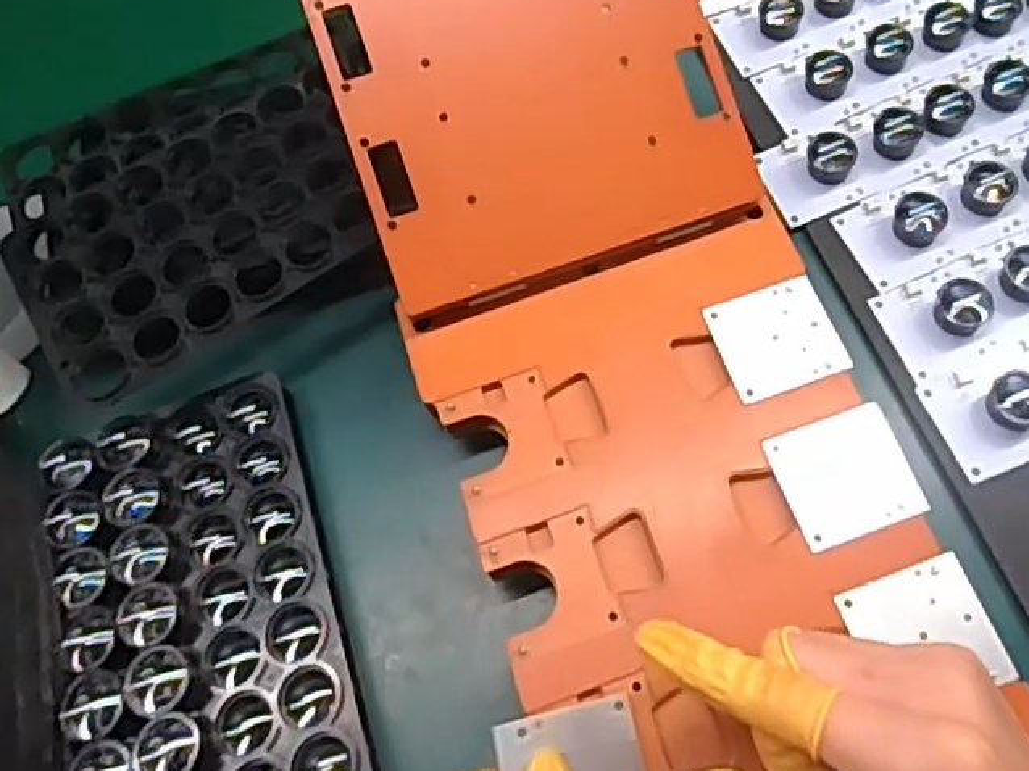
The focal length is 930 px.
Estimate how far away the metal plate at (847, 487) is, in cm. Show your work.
Opposite edges: (785, 501), (905, 455)
Physical span ≈ 4.8 cm
Apparent span = √((905 − 785)² + (501 − 455)²) = 129 px
Depth = focal length × physical span ÷ apparent span = 930 × 4.8 ÷ 129 = 34.6 cm
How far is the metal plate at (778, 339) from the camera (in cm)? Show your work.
Opposite edges: (721, 361), (831, 321)
Physical span ≈ 4.8 cm
Apparent span = √((831 − 721)² + (361 − 321)²) = 117 px
Depth = focal length × physical span ÷ apparent span = 930 × 4.8 ÷ 117 = 38.2 cm
